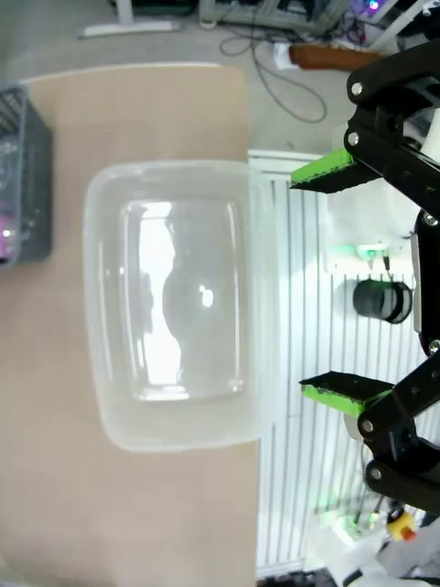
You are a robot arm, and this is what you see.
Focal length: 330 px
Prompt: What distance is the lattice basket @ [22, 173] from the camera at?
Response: 30.2 cm

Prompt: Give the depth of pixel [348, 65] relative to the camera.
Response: 131.6 cm

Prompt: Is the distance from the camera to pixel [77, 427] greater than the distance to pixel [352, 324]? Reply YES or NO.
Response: NO

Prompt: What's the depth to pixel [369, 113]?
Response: 8.7 cm

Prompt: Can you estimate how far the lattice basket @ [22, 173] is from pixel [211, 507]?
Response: 56.3 cm

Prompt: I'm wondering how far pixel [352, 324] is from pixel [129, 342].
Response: 45.0 cm

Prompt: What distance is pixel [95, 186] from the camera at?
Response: 33.4 cm

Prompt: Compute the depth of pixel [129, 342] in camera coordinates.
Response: 44.5 cm

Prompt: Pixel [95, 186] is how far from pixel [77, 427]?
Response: 34.6 cm

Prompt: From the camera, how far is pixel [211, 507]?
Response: 48.3 cm

